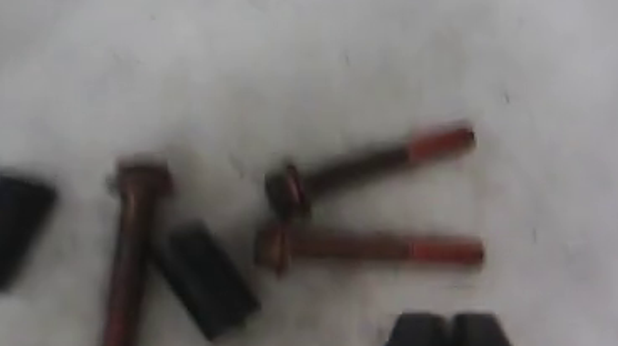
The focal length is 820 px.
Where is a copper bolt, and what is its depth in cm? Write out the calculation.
Position in the image: (282, 243)
Endpoints: (255, 249), (483, 249)
Size in pixels = 483 - 255 = 228 px
Actual size ≈ 7.0 cm
Depth = focal length × actual size / size in pixels = 820 × 7.0 / 228 = 25.2 cm
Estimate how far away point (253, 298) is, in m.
0.23
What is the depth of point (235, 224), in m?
0.24
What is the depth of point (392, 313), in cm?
24.9
